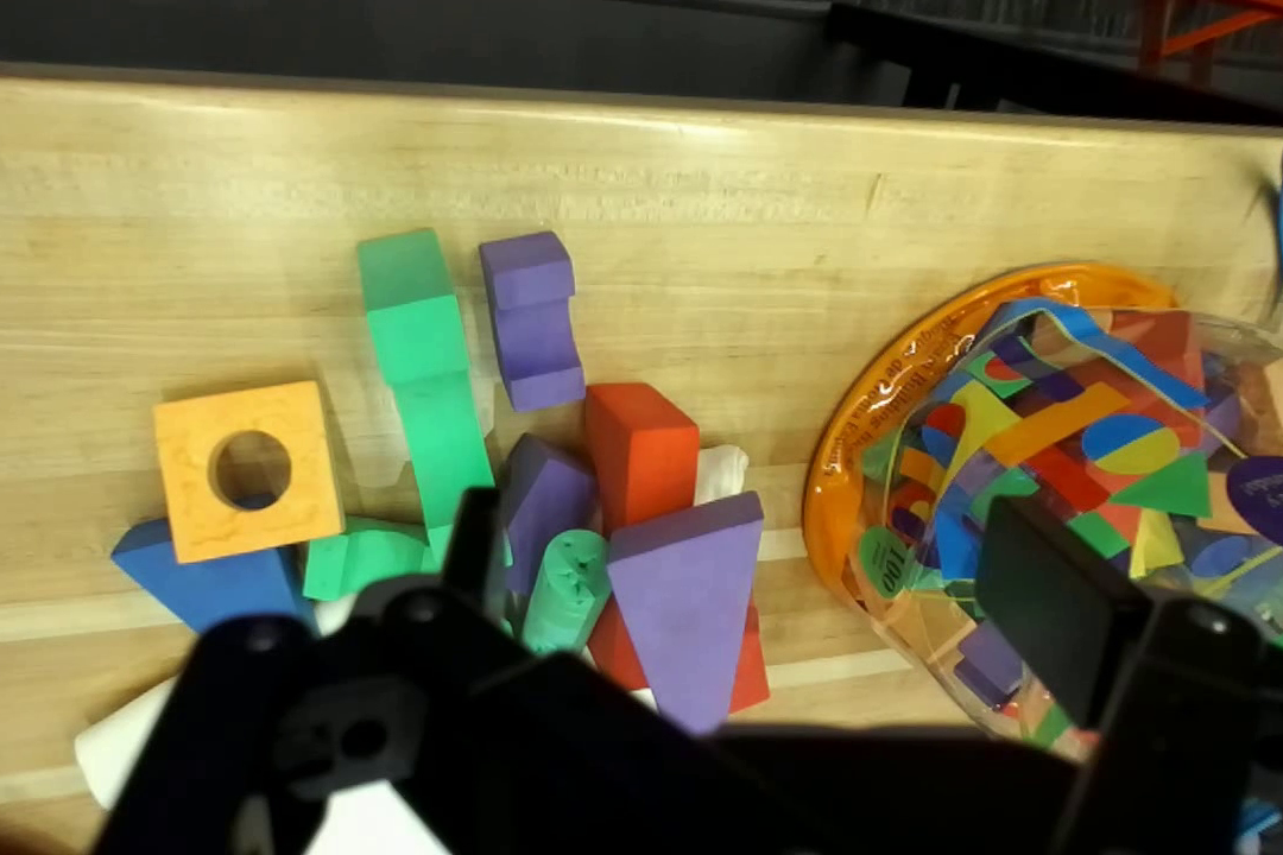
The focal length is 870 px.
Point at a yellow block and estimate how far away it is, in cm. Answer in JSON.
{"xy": [219, 530], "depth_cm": 40.2}
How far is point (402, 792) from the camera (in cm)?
11.5
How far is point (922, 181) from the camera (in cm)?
46.5
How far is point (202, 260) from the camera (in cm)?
38.8
